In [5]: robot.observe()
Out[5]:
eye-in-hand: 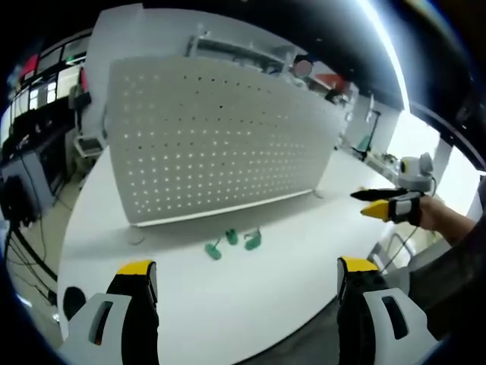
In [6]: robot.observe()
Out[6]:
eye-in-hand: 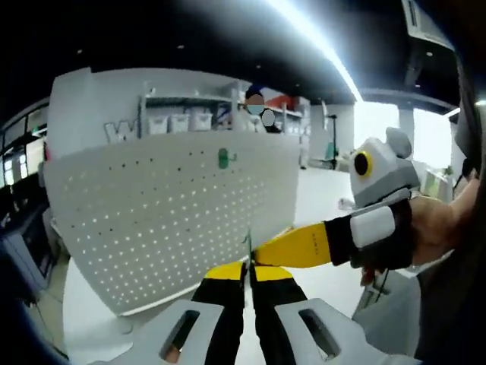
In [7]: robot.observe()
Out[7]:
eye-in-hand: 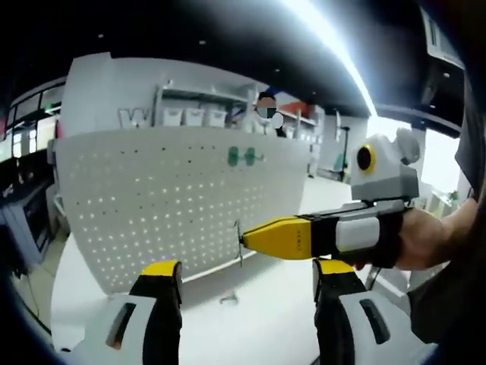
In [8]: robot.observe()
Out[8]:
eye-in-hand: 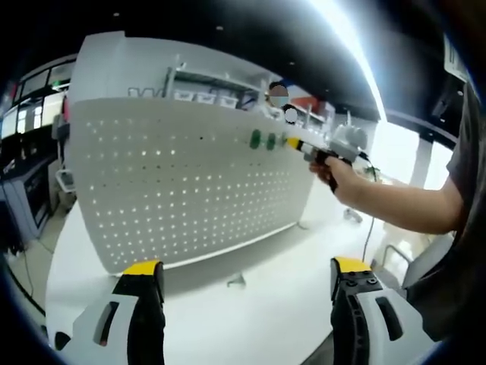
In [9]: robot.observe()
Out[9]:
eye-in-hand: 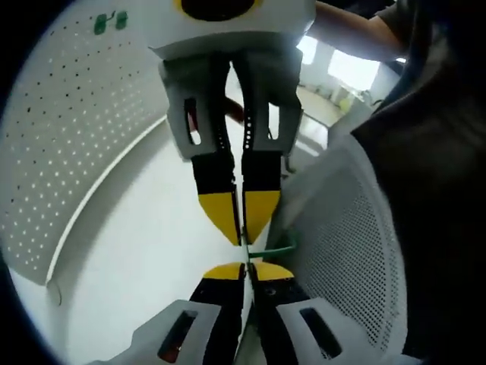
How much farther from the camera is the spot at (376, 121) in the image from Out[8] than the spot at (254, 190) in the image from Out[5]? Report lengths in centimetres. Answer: 307.1 centimeters
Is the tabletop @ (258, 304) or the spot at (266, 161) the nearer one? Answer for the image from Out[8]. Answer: The tabletop @ (258, 304)
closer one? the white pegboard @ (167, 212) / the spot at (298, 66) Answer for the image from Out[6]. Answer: The white pegboard @ (167, 212)
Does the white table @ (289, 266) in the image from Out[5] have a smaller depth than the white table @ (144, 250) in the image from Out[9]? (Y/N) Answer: N
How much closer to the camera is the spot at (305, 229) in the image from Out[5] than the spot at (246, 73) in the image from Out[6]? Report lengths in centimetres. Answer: 246.1 centimeters
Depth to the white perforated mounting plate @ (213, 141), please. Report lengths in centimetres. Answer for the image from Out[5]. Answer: 32.4 centimeters
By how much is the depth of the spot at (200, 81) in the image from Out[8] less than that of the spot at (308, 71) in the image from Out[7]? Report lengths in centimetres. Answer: 40.3 centimeters
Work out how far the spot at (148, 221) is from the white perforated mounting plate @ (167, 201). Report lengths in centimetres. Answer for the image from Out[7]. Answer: 5.5 centimeters
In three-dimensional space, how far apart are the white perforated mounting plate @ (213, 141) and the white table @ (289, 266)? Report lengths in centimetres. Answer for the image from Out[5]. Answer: 33.2 centimeters
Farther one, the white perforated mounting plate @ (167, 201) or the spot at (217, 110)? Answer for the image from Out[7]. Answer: The spot at (217, 110)
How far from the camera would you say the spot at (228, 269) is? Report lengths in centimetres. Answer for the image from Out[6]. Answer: 8.8 centimeters
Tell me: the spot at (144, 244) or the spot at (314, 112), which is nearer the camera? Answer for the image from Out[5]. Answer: The spot at (144, 244)
